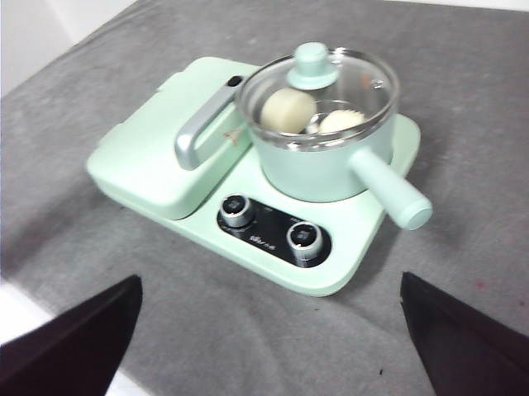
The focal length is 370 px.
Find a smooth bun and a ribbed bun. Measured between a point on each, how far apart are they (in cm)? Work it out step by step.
Smooth bun: at (288, 110), depth ≈ 39.9 cm
Ribbed bun: at (340, 121), depth ≈ 37.6 cm
Difference in the image plane ≈ 5.4 cm
Depth difference = 39.9 - 37.6 = 2.3 cm
Straight-line distance = sqrt(difference in the image plane^2 + depth difference^2) = sqrt(5.4^2 + 2.3^2) = 5.9 cm
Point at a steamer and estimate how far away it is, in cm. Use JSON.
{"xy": [318, 157], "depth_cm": 34.3}
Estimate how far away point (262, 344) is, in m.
0.37
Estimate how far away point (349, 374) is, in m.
0.34
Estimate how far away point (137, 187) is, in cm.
41.7
